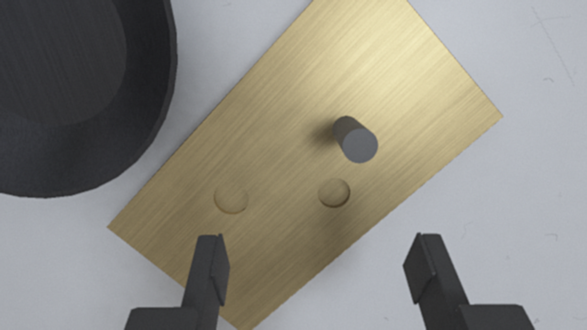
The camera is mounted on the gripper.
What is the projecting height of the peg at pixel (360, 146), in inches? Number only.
1.5
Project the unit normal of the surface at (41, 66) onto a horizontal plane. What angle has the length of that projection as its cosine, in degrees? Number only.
90
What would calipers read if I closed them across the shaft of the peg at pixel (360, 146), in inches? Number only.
0.5
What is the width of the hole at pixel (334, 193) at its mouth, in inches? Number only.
0.7
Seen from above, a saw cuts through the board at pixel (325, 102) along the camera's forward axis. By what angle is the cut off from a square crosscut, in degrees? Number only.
45
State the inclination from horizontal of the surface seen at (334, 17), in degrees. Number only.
0
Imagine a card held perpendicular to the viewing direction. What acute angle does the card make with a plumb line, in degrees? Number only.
74
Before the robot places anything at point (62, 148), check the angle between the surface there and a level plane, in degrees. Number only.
34
